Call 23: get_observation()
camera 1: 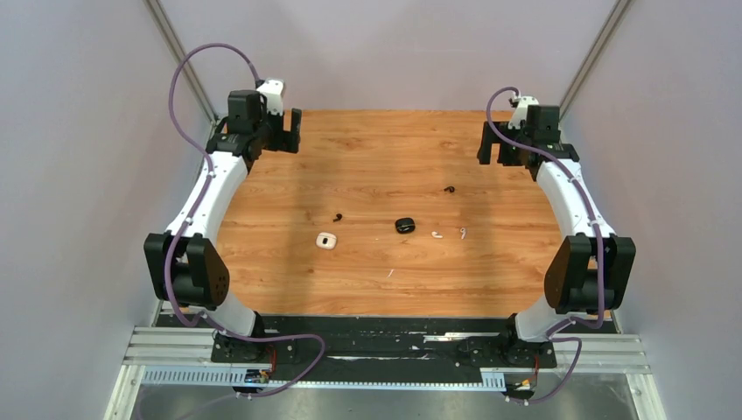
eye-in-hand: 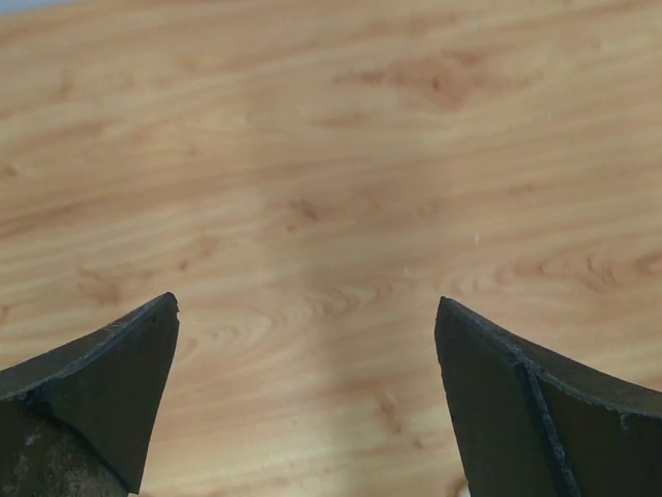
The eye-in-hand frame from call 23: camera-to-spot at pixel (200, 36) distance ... 15.9 in
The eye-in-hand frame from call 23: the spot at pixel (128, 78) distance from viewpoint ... 15.7 in
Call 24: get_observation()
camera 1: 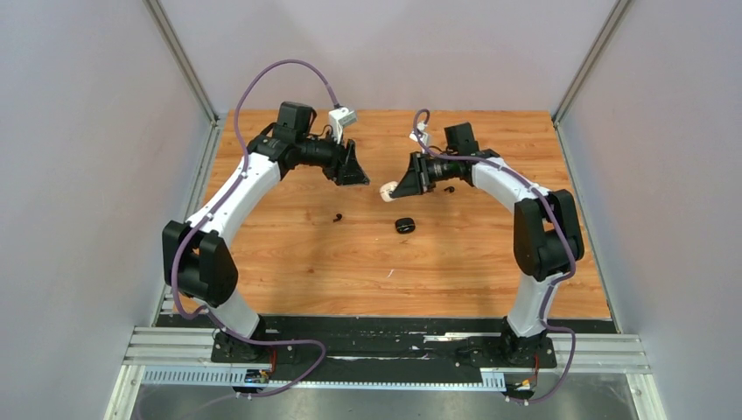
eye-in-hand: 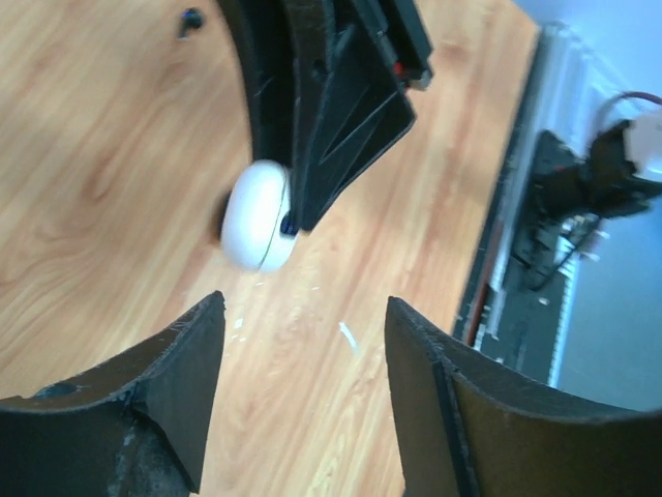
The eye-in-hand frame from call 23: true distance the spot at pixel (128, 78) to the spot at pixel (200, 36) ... 3.0 in
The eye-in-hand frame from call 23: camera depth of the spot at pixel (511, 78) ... 15.7 in
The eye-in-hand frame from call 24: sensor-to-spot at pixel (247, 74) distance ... 8.1 in
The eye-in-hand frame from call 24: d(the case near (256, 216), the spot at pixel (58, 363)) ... 8.2 in
